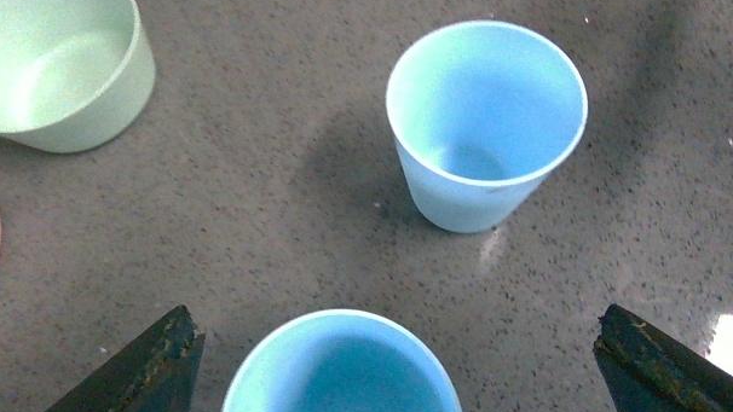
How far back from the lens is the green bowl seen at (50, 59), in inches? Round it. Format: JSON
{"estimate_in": 13}
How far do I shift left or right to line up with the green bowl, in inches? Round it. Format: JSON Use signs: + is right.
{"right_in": -8}
